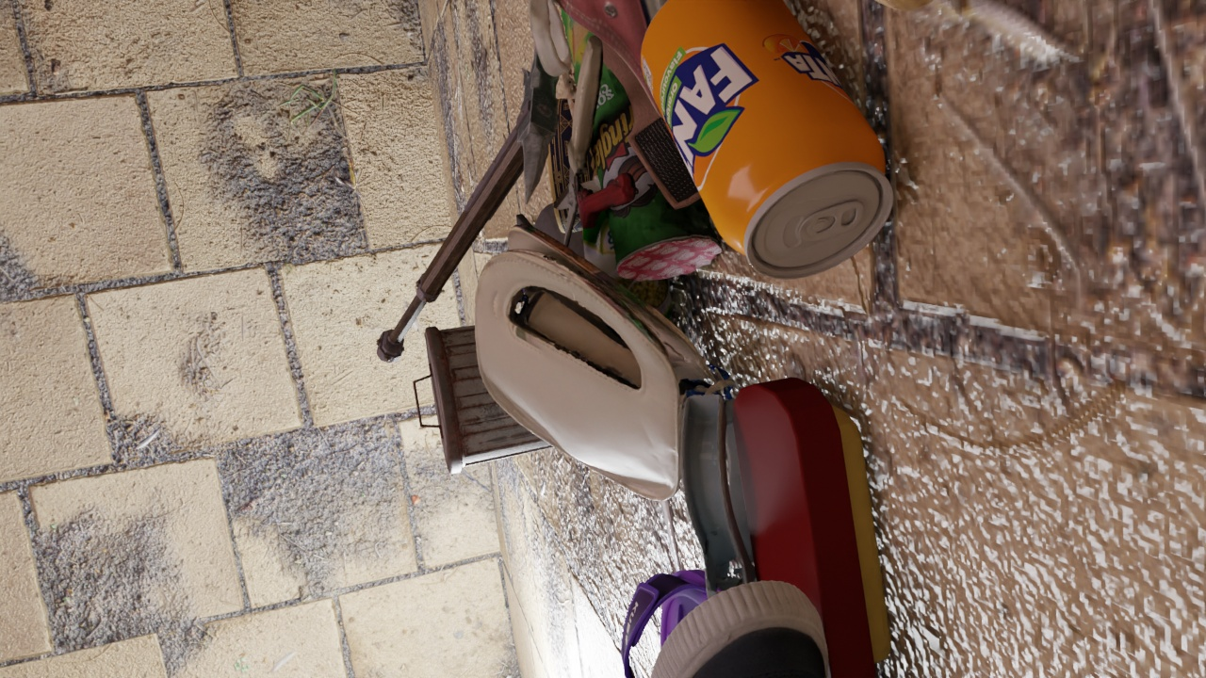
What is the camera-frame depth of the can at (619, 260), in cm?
68.5
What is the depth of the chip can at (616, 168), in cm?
60.0
